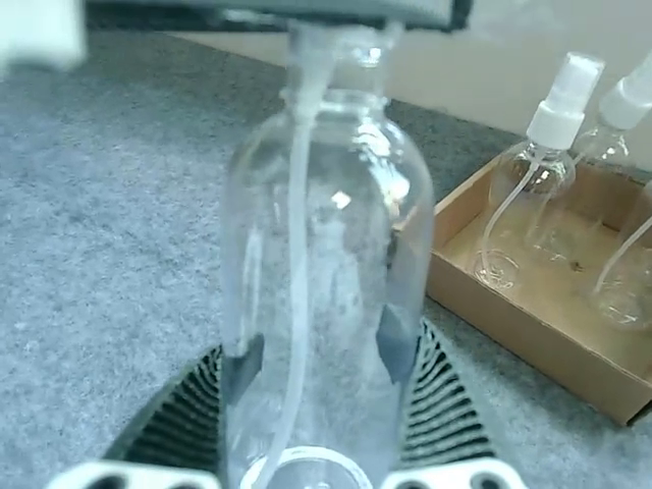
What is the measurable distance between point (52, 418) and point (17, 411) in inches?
0.83

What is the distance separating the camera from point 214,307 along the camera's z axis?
0.293 metres

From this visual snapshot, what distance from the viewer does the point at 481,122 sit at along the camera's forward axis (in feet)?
1.512

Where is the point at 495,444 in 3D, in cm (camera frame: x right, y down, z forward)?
(3.8, 4.8, 11.0)

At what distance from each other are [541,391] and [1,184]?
1.421ft

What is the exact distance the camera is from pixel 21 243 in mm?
334

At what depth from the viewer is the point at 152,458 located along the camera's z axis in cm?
10.5

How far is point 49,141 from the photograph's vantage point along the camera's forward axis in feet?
1.414

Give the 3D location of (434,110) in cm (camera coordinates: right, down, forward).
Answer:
(10.1, -13.9, 47.7)

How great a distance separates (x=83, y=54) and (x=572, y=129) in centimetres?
58.0

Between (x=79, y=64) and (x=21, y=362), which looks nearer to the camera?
(x=21, y=362)

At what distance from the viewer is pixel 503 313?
25.7 centimetres

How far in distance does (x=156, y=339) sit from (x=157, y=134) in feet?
0.787

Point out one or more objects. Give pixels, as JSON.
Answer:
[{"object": "thin tube", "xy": [295, 306]}]

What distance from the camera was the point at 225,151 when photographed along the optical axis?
0.421 m

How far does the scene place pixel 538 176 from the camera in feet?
0.820

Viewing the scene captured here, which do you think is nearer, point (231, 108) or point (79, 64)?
point (231, 108)

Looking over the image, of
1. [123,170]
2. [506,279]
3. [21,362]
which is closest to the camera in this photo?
[21,362]
